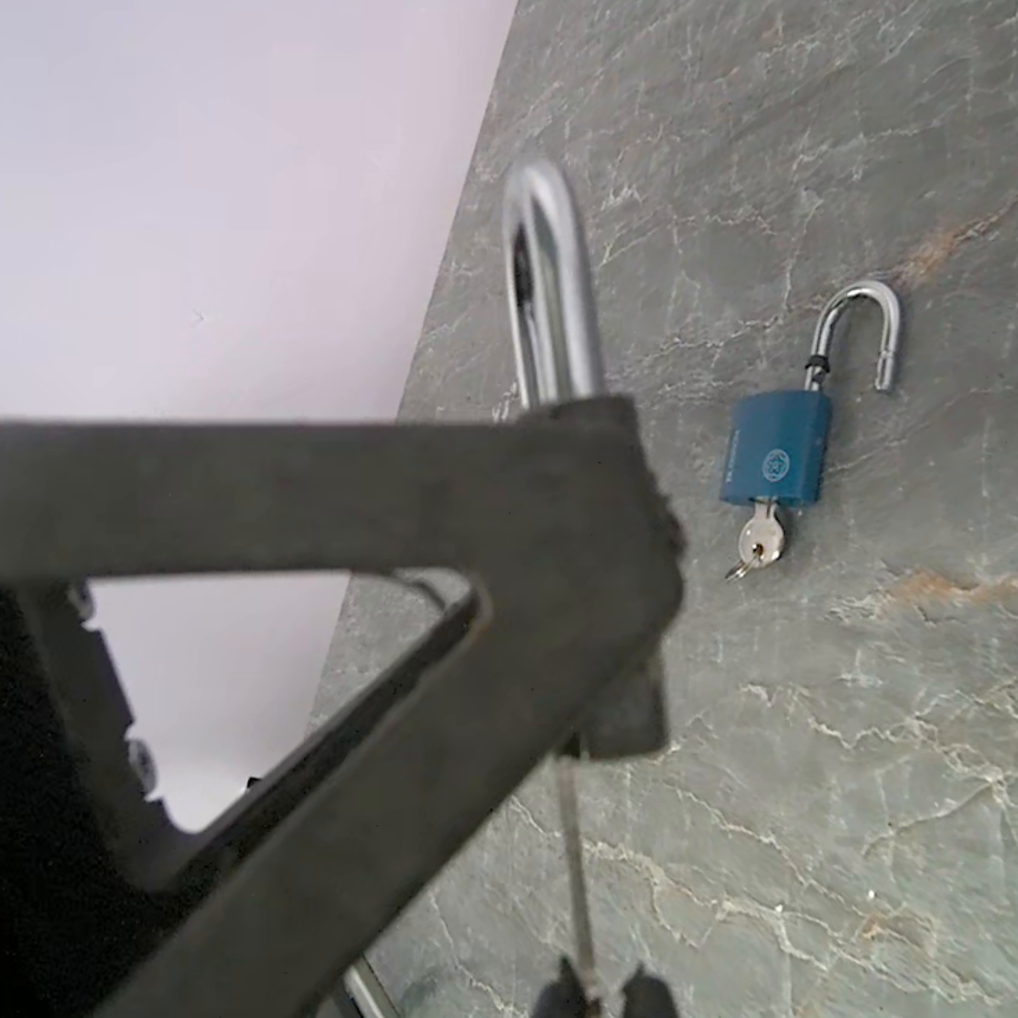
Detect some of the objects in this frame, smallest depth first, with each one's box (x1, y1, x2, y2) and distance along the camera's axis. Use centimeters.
blue padlock: [720, 279, 901, 577], 31.1 cm
silver key: [728, 501, 786, 578], 31.4 cm

